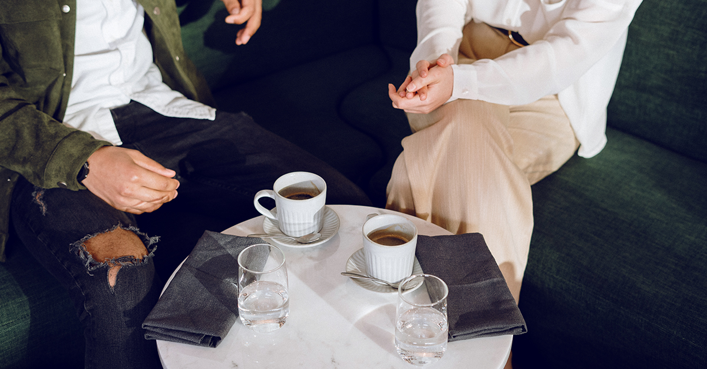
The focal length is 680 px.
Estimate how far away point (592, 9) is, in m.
1.249
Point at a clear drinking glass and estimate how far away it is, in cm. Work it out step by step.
Location: (421, 319)
Edge pixels: (420, 365), (423, 274)
Size in the image = √((423 − 420)² + (365 − 274)²) = 91 px
Real size ≈ 11.4 cm
Depth = focal length × real size / size in the image = 680 × 11.4 / 91 = 85.2 cm
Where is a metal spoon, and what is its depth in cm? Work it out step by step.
Location: (297, 239)
Edge pixels: (248, 235), (321, 237)
Size in the image = √((321 − 248)² + (237 − 235)²) = 73 px
Real size ≈ 11.2 cm
Depth = focal length × real size / size in the image = 680 × 11.2 / 73 = 104.3 cm
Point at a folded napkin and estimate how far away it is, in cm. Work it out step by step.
Location: (201, 294)
Edge pixels: (172, 341), (237, 236)
Size in the image = √((237 − 172)² + (341 − 236)²) = 123 px
Real size ≈ 16.9 cm
Depth = focal length × real size / size in the image = 680 × 16.9 / 123 = 93.4 cm
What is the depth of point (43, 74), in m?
1.221
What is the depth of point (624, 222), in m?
1.340
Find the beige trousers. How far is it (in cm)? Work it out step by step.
Location: (481, 162)
Edge pixels: (496, 30), (513, 295)
Size in the image = √((513 − 496)² + (295 − 30)²) = 266 px
Real size ≈ 48.2 cm
Depth = focal length × real size / size in the image = 680 × 48.2 / 266 = 123.2 cm
